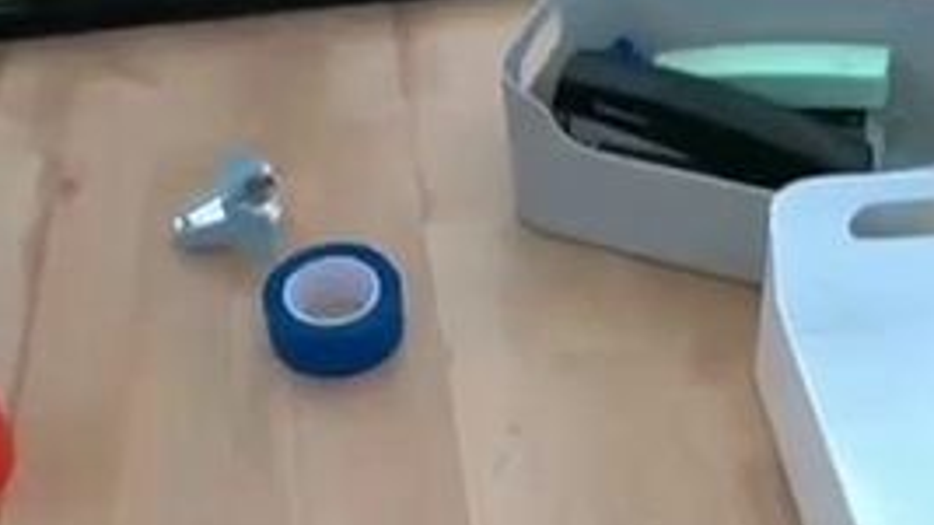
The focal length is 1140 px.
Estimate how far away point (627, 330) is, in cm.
49.9
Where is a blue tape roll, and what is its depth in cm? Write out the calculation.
Pixel: (330, 288)
Opposite edges: (264, 309), (404, 309)
Size in pixels = 404 - 264 = 140 px
Real size: about 6.0 cm
Depth = focal length * real size / size in pixels = 1140 * 6.0 / 140 = 48.9 cm
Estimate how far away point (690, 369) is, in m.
0.483
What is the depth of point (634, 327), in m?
0.501
